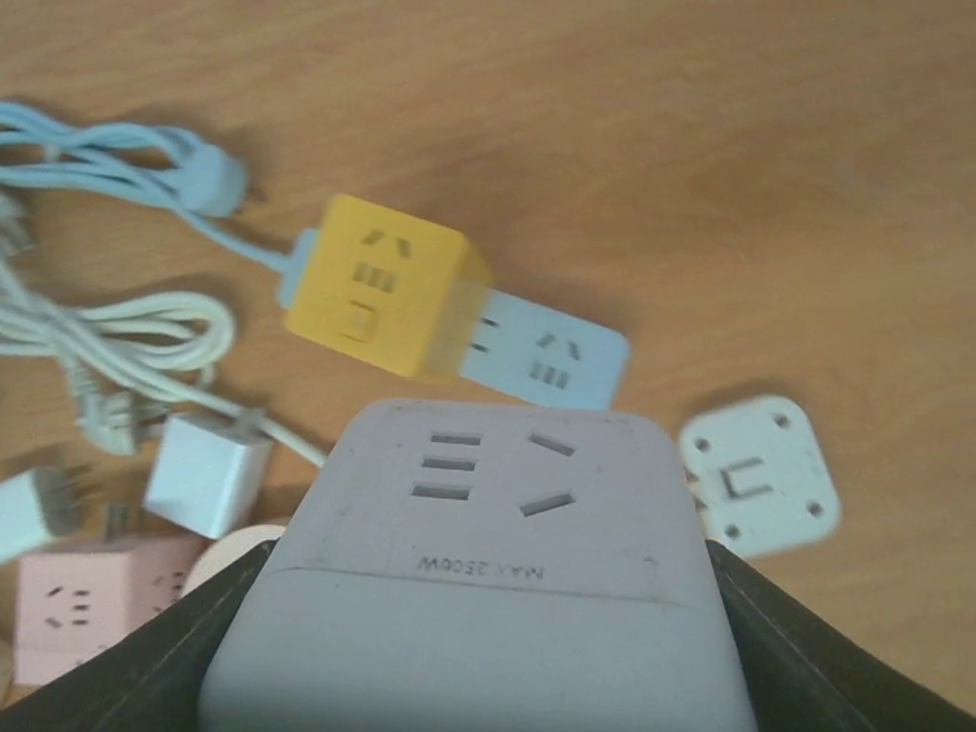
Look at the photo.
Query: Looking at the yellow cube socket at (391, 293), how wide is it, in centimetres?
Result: 7.8 centimetres
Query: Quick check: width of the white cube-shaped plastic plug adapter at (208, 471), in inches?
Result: 2.1 inches
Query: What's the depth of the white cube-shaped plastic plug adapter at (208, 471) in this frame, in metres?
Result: 0.296 metres
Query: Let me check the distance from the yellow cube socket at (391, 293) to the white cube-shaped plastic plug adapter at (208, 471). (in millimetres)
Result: 146 millimetres
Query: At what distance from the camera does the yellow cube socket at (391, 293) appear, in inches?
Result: 9.0 inches
